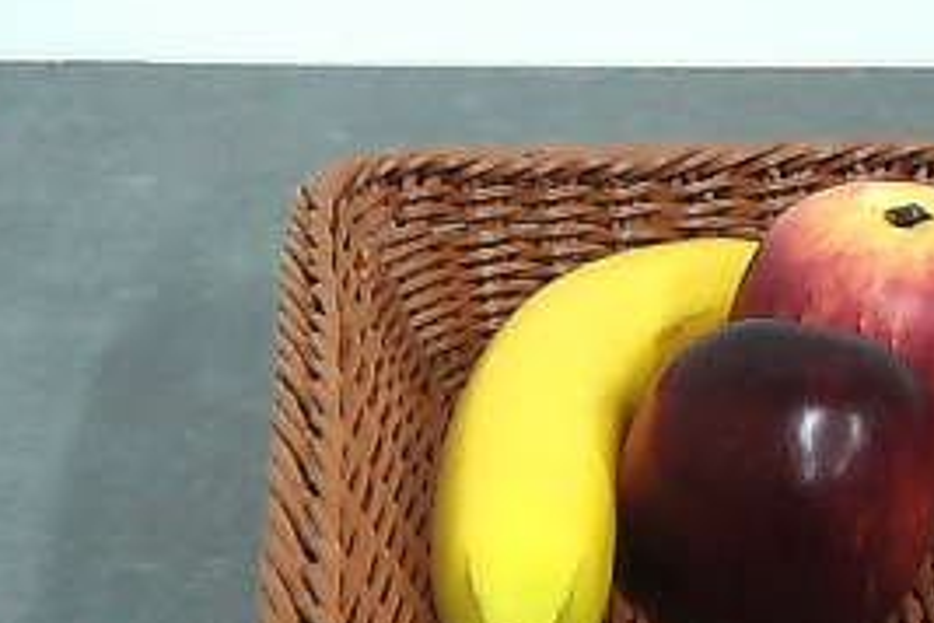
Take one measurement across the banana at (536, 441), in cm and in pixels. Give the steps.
Actual size ≈ 3.7 cm
Endpoints: (457, 408), (618, 475)
Size in pixels = √((618 - 457)² + (475 - 408)²) = 174 px
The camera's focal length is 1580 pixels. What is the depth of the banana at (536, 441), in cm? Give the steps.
Depth = focal length × actual size / size in pixels = 1580 × 3.7 / 174 = 33.6 cm
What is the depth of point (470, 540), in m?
0.295
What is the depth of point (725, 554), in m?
0.305
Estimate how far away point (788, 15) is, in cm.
68.2
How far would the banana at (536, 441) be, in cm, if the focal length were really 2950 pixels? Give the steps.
Depth = focal length × actual size / size in pixels = 2950 × 3.7 / 174 = 62.7 cm
